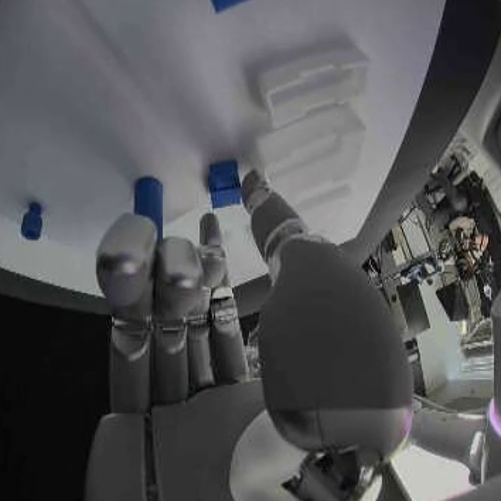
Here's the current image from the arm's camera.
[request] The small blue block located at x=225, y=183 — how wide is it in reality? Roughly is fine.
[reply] Close to 2cm.
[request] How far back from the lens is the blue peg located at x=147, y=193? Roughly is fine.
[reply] Estimated at 9cm.
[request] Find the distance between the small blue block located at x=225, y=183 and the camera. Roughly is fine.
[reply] Roughly 11cm.
